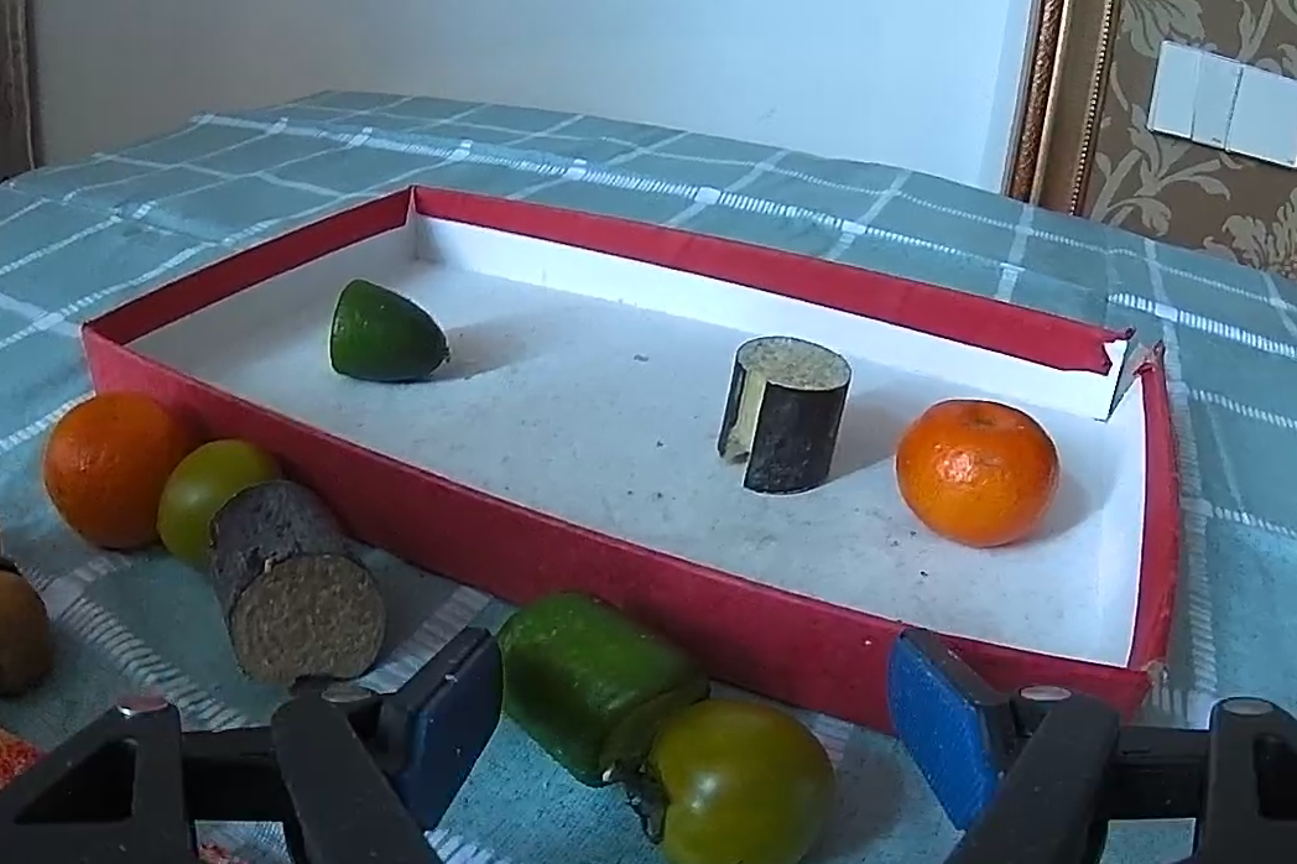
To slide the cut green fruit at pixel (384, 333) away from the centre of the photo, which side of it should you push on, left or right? right
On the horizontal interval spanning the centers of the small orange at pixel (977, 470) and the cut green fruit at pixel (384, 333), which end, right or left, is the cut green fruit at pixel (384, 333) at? left
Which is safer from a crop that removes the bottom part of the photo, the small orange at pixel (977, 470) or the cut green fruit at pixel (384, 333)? the cut green fruit
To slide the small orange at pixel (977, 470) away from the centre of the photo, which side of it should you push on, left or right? left
